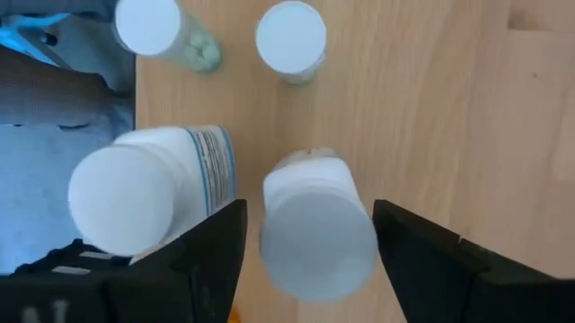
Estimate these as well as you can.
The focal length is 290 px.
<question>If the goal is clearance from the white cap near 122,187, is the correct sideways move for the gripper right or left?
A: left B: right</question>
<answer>B</answer>
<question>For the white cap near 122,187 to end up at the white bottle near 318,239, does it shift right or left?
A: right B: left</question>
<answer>A</answer>
